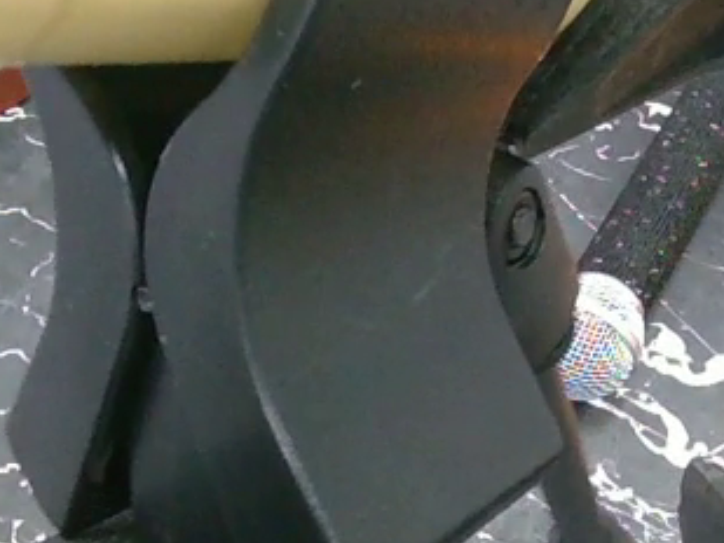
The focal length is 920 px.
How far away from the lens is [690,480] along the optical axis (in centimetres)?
13.9

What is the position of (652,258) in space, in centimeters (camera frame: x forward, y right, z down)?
(39.0, 12.6, -0.6)

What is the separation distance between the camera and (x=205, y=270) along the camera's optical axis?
7.9cm

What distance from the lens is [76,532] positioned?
0.11 m

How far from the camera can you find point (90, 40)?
0.223 ft

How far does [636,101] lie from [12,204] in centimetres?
37.1

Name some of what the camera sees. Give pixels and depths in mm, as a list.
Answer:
- clip (369, 221): 88 mm

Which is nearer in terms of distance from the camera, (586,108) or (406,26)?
(406,26)

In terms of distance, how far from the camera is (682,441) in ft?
1.28

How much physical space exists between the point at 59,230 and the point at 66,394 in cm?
1.8

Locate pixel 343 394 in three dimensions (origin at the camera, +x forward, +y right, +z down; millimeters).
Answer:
(83, -2, 11)

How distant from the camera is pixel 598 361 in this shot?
0.36 metres

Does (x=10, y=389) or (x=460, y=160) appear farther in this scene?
(x=10, y=389)

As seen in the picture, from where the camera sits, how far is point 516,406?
0.10 m

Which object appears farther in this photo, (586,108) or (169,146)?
(586,108)

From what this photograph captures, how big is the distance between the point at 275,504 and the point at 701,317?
0.38 metres

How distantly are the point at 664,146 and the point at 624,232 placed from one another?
0.06m

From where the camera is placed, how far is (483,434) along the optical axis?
9.6 cm
